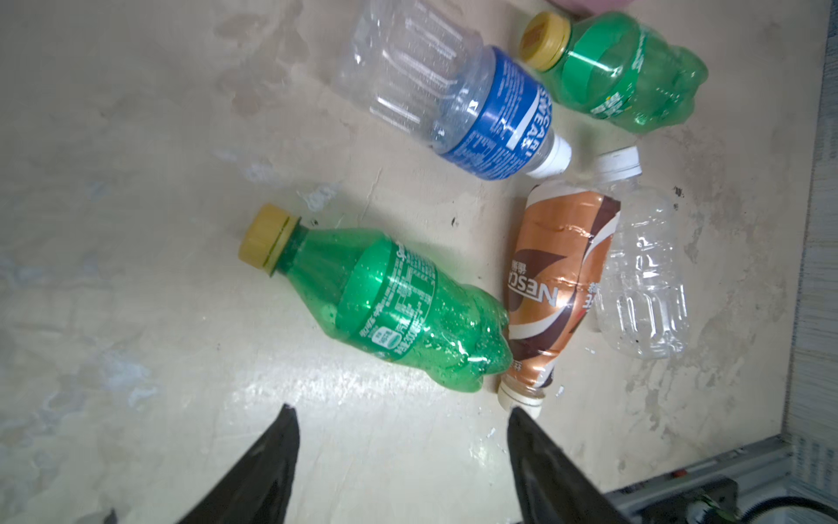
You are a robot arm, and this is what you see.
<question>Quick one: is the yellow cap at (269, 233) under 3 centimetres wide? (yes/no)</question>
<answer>yes</answer>
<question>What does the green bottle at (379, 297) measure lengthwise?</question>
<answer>Approximately 15.3 centimetres.</answer>
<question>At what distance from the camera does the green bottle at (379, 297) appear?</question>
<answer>The green bottle at (379, 297) sits about 13.8 centimetres away.</answer>
